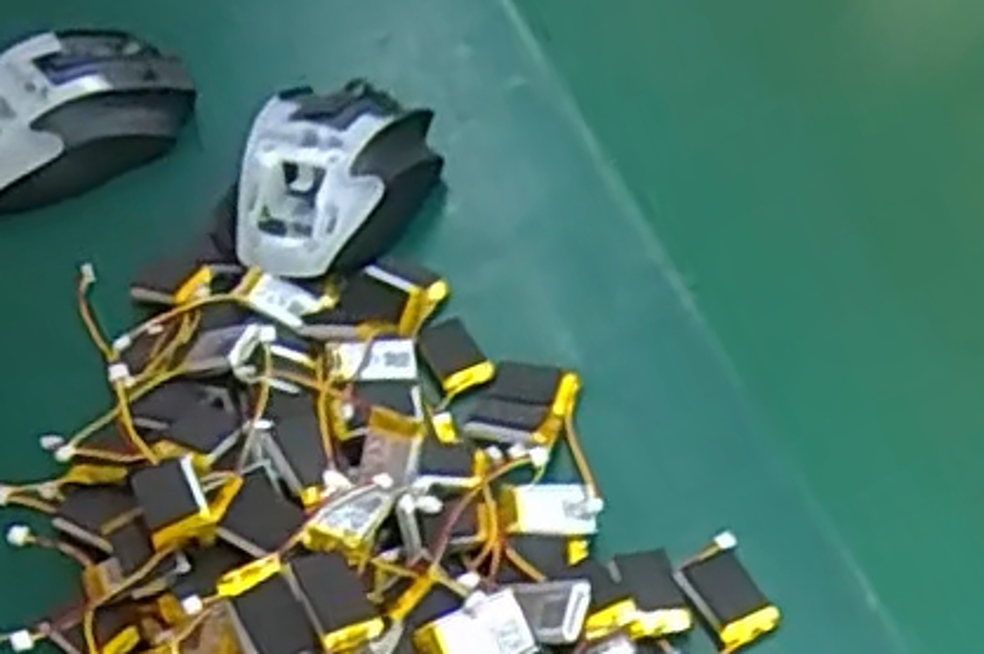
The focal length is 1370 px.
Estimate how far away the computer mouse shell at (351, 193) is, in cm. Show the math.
Opposite edges: (236, 178), (442, 178)
Actual size ≈ 8.4 cm
Size in the image = 442 − 236 = 206 px
Depth = focal length × actual size ÷ size in the image = 1370 × 8.4 ÷ 206 = 55.9 cm
